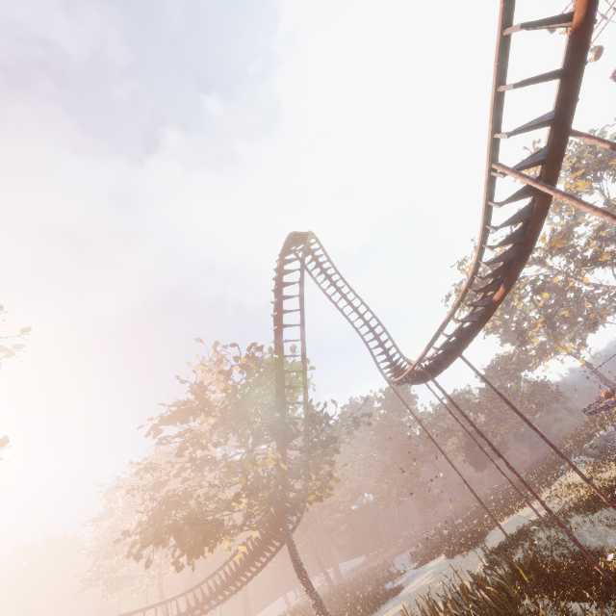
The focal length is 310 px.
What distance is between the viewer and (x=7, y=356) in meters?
13.0

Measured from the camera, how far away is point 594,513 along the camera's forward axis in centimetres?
1517

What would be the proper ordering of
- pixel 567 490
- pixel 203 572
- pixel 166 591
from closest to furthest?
pixel 567 490
pixel 203 572
pixel 166 591

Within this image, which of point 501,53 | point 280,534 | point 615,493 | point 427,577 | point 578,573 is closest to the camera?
point 501,53

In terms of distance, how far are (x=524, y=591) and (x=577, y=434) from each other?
161 feet

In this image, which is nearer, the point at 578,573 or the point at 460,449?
the point at 578,573

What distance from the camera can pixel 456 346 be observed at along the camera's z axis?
14195mm

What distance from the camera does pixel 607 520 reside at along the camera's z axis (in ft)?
47.0

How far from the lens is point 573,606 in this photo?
8797 mm

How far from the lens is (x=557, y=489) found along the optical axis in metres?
24.6

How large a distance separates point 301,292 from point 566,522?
18361mm

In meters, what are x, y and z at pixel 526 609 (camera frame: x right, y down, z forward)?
(6.55, 9.06, 9.25)

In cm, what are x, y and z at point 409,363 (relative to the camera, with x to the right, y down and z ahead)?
(750, 409, 2273)

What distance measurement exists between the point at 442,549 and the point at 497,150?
37.0 m

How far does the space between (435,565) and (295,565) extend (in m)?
16.1

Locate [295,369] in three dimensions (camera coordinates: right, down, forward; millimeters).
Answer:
(-1023, 4812, 24250)

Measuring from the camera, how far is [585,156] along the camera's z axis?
145ft

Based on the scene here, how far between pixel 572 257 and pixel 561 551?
127ft

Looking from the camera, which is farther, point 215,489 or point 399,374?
point 399,374

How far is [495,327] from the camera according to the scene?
71.6 m

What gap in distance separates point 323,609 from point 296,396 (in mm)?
12922

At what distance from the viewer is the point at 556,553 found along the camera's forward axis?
14.7 meters

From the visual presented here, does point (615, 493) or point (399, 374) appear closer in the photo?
point (615, 493)
